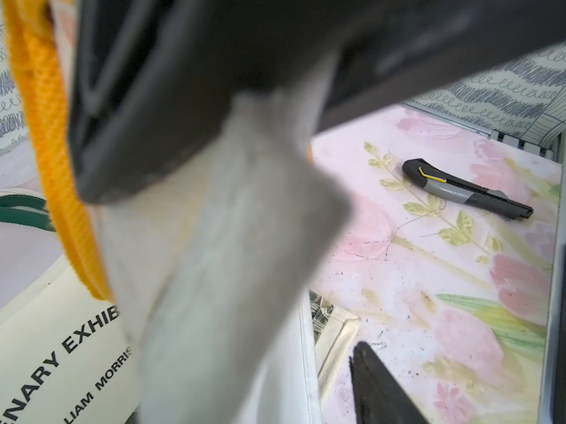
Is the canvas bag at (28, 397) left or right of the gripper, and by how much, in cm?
Left 20.9 centimeters.
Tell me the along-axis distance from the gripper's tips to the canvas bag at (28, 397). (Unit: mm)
78 millimeters.
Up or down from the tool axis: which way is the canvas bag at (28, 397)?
Down.
